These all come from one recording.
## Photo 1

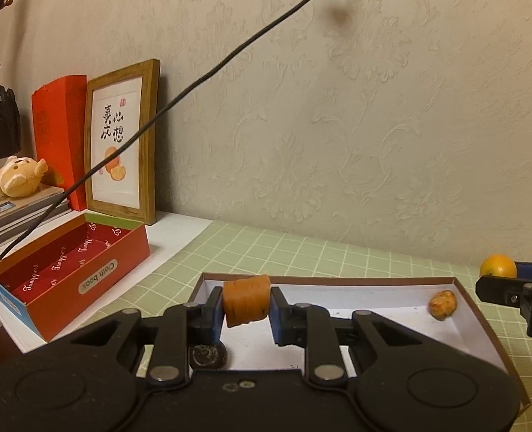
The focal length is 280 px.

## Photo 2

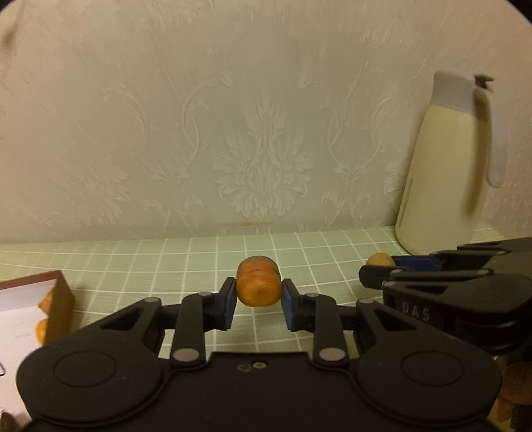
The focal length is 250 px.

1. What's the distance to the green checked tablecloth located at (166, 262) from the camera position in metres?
0.302
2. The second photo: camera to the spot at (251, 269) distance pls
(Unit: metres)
0.151
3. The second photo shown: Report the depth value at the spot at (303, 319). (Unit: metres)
0.101
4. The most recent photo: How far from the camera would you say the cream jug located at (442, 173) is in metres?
0.248
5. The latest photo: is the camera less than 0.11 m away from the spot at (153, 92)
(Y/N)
N
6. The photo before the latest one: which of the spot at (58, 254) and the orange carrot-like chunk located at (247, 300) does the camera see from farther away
spot at (58, 254)
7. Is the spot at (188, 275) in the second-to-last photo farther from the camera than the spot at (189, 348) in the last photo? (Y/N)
Y
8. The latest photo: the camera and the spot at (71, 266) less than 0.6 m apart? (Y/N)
Y
